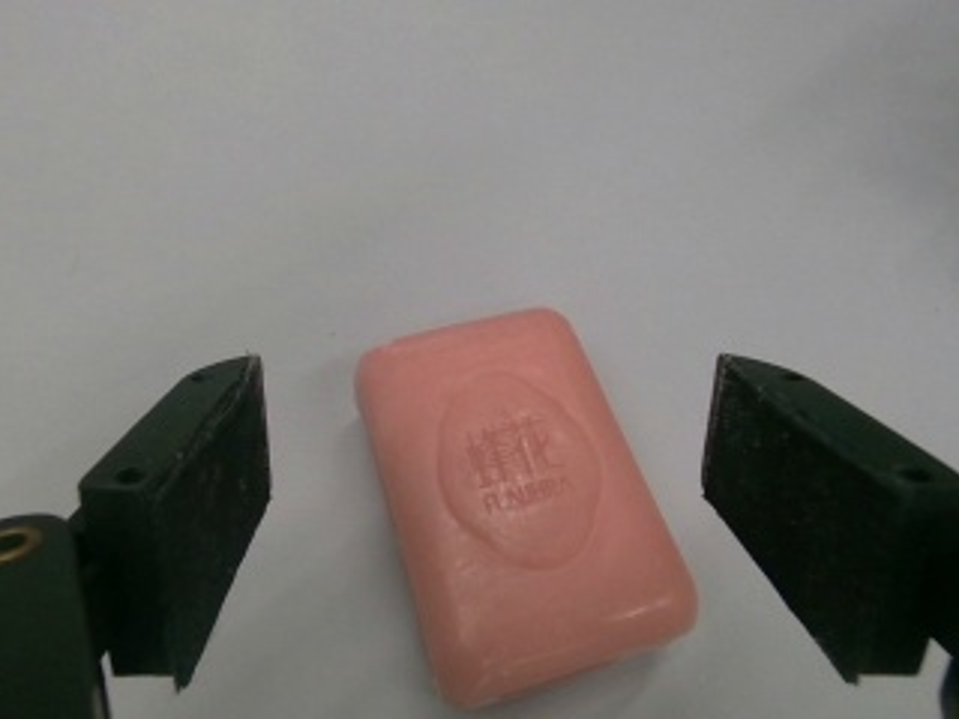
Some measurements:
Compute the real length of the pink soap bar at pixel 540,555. Approximately 74 millimeters.
